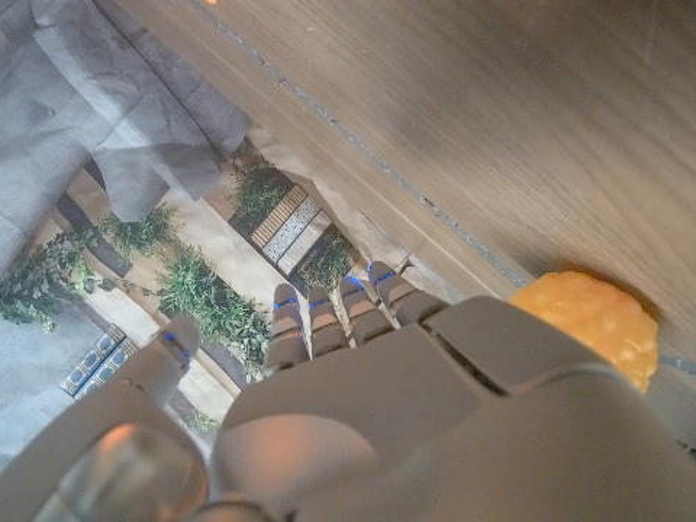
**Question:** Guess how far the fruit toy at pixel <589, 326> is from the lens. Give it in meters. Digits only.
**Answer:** 0.194

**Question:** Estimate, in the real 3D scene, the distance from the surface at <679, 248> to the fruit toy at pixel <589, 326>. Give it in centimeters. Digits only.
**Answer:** 5.7

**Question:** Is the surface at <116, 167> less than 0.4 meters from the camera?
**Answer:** Nope

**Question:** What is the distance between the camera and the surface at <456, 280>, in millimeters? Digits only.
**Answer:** 499

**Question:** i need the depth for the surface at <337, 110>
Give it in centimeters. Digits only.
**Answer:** 27.2

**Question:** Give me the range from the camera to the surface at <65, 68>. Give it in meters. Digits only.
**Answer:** 0.507

